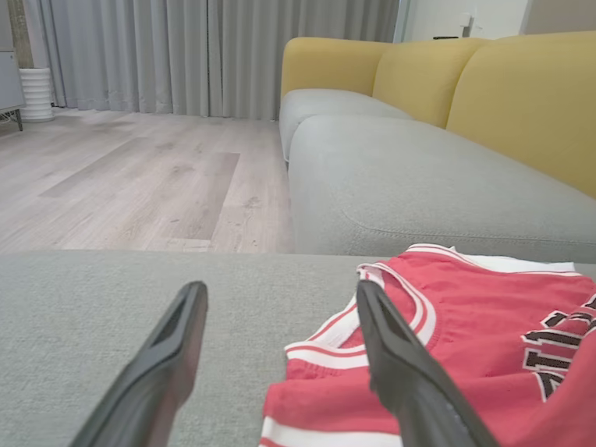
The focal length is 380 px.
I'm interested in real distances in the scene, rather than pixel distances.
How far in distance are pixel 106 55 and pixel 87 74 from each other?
0.231m

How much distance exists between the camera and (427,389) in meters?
0.069

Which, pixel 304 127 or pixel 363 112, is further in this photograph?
pixel 363 112

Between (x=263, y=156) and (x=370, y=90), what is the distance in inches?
35.93

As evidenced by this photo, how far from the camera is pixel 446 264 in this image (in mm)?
362

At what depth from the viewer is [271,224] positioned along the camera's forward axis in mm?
1364

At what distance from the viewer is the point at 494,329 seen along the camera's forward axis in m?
0.266

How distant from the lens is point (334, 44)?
2.603 meters

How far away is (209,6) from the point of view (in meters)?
3.159

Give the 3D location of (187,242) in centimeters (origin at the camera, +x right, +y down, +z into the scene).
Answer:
(-34.5, 5.9, 118.0)

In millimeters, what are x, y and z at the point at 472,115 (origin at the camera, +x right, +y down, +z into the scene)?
(605, -371, 1388)

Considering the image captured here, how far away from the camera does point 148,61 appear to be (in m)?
3.255

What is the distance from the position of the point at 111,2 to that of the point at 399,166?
3290 mm

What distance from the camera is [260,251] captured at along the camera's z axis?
117.0 centimetres

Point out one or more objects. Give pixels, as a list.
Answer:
- garment (482, 331)

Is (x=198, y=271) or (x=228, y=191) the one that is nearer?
(x=198, y=271)

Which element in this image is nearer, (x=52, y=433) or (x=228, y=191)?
(x=52, y=433)

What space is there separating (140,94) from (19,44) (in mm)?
951
